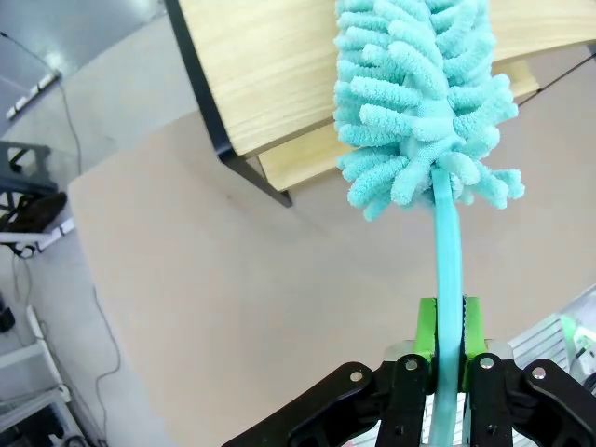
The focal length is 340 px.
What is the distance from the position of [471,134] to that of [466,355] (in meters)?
0.09

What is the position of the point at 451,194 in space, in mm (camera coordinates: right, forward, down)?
(63, 129, -14)

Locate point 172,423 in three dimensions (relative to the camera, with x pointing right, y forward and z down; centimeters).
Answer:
(-21.6, 48.9, 33.6)

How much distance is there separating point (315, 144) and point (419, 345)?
341mm

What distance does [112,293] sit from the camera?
468 millimetres

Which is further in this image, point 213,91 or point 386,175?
point 213,91

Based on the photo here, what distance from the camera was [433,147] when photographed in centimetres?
12.8

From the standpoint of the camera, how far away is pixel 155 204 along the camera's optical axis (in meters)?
0.50

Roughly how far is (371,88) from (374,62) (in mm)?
15

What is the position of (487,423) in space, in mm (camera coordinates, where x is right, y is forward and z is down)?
(51, 70, 52)

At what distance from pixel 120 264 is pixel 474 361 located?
50.6 centimetres

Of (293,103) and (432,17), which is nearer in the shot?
(432,17)

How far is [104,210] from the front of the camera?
467 mm

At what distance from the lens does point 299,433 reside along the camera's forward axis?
81 millimetres

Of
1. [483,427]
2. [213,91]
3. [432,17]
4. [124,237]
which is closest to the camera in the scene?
[483,427]

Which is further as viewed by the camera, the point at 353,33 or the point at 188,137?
the point at 188,137

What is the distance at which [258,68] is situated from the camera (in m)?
0.21

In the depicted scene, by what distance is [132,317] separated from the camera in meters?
0.48

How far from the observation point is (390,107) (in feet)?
0.42

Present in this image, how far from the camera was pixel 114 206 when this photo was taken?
47.2 cm

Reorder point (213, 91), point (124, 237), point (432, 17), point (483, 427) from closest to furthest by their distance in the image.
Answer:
point (483, 427)
point (432, 17)
point (213, 91)
point (124, 237)

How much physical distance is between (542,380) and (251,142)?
0.20 metres

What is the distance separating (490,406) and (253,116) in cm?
19.8
